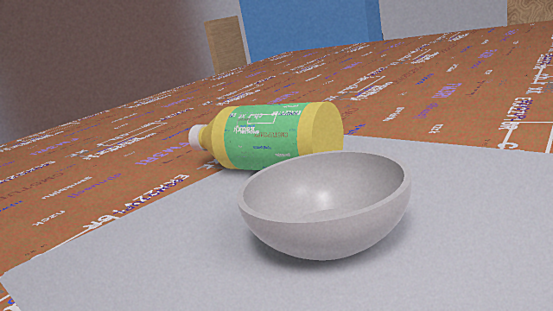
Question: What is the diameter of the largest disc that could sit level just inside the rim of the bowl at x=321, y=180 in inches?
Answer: 4.3 in

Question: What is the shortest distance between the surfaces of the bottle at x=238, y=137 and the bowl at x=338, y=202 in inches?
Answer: 1.3 in

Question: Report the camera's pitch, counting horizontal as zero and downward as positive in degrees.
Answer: 18 degrees

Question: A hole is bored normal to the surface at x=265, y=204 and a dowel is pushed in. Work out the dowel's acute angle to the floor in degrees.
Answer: 30 degrees

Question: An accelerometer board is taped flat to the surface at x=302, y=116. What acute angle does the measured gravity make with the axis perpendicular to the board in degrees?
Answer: 35 degrees

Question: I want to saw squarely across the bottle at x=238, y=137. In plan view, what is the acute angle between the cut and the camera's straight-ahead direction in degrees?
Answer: 32 degrees

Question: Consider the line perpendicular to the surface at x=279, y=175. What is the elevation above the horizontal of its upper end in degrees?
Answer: 9 degrees

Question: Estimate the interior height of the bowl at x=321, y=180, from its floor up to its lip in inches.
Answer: 1.5 in

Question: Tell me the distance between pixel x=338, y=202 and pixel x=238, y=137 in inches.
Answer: 5.3 in

